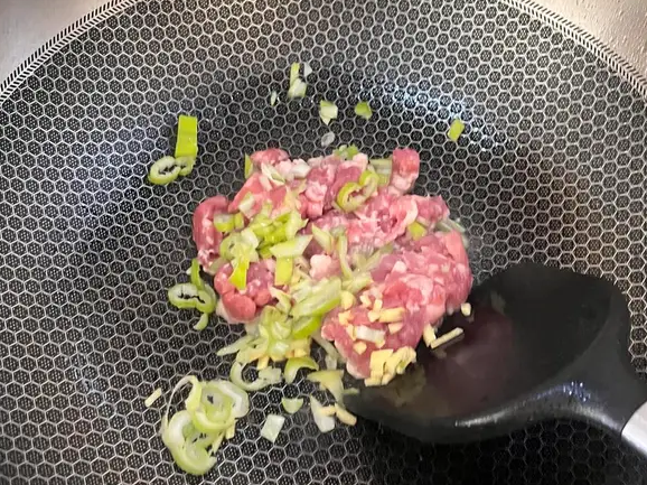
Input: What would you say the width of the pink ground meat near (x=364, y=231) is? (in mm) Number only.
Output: 103
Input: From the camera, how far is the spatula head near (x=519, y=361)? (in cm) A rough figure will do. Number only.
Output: 46
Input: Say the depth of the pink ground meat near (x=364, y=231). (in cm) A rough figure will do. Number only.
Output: 50
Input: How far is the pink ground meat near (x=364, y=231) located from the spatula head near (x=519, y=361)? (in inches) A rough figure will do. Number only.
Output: 3
